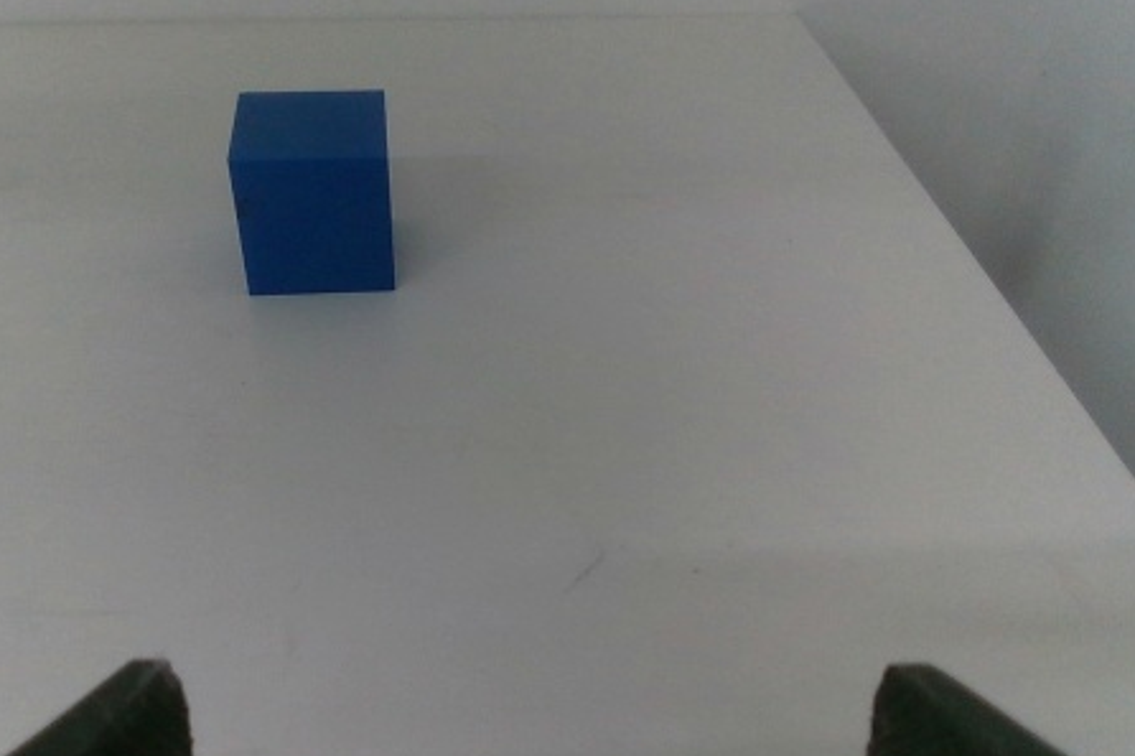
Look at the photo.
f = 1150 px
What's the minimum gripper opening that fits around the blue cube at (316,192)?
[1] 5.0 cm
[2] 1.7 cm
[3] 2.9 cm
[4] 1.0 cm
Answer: 1
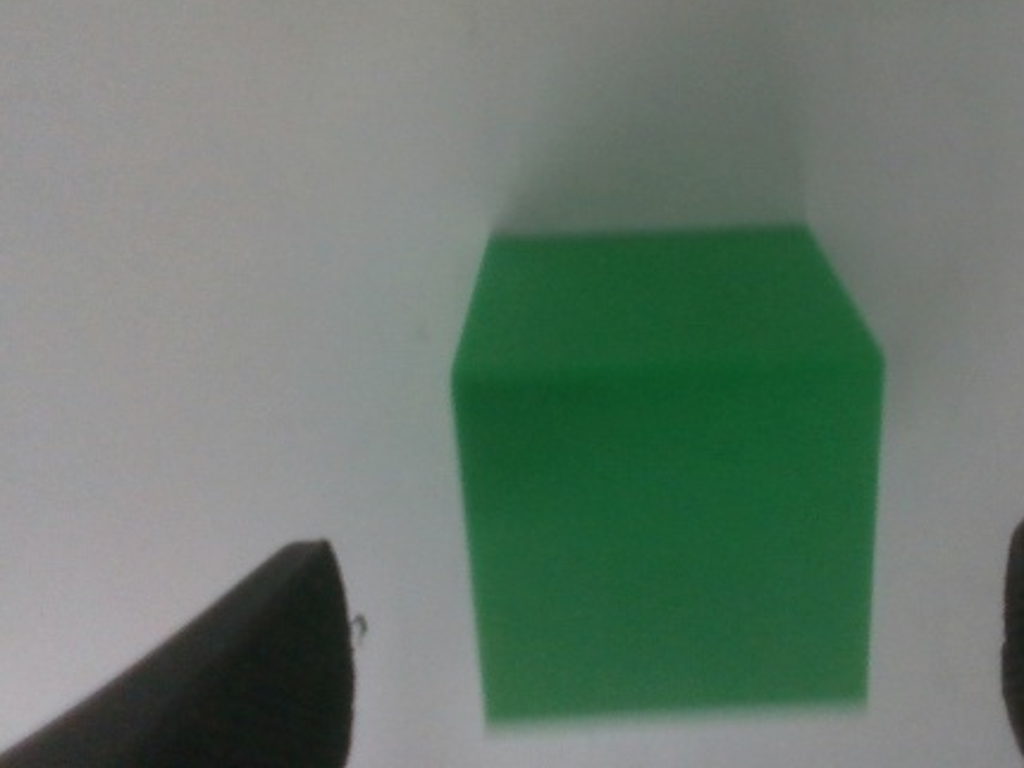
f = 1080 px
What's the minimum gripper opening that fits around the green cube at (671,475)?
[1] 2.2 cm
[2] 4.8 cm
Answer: 2
